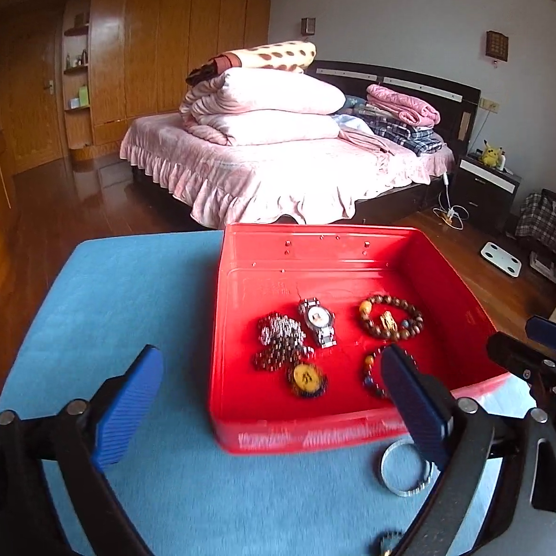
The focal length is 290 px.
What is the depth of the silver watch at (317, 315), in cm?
29.5
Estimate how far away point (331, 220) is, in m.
1.10
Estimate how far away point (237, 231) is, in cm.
32.5
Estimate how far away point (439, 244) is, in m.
1.50
